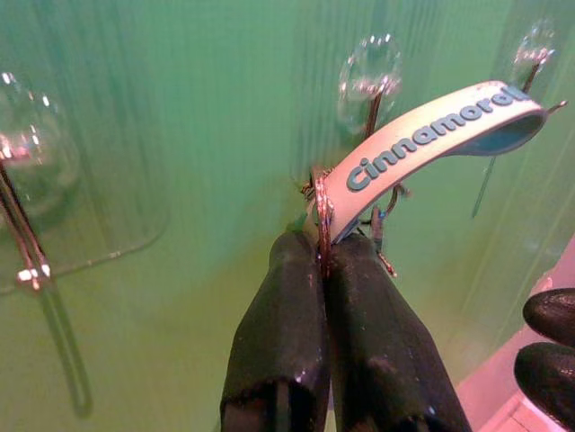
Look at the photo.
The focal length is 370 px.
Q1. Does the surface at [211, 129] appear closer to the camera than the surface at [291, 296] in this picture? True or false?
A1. false

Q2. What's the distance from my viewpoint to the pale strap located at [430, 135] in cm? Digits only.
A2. 8.5

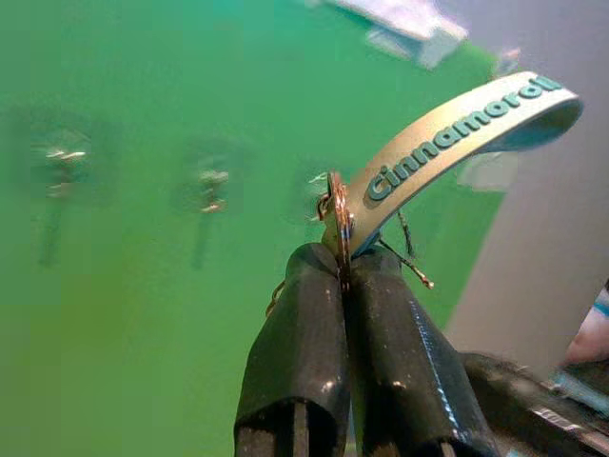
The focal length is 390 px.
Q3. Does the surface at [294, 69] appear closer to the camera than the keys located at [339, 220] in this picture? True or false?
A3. false

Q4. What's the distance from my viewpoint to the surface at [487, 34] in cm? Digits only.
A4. 35.9

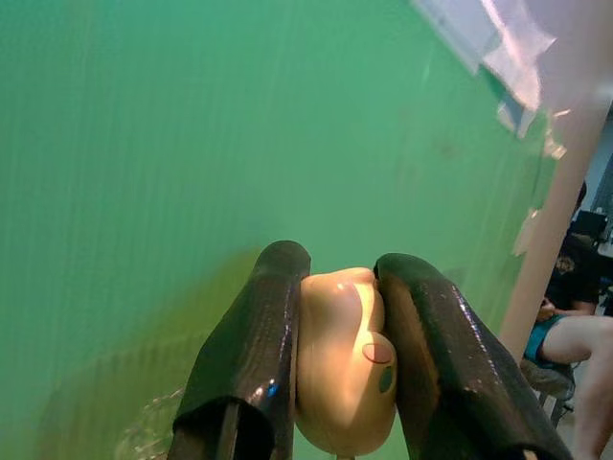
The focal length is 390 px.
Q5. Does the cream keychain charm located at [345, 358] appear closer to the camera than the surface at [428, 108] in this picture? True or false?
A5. true

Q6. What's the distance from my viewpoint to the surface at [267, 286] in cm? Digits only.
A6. 7.9

